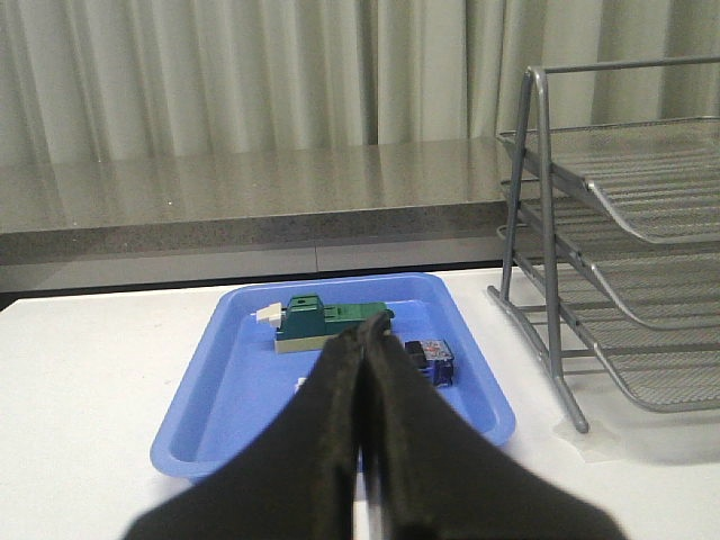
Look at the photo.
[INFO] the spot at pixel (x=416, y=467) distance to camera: 2.7 inches
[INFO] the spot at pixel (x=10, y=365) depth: 23.0 inches
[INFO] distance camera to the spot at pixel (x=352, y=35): 46.3 inches
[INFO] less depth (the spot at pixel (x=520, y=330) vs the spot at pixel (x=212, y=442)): the spot at pixel (x=212, y=442)
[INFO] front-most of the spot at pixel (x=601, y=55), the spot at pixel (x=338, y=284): the spot at pixel (x=338, y=284)
